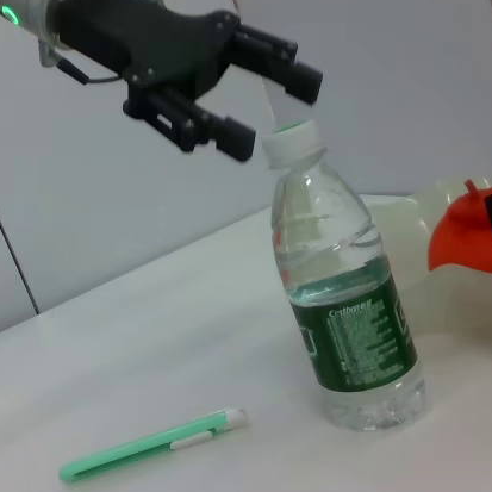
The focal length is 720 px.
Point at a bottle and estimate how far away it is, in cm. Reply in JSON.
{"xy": [335, 272], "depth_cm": 39.1}
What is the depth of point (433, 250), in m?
0.52
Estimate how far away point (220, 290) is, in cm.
74.6
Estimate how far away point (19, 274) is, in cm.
90.8
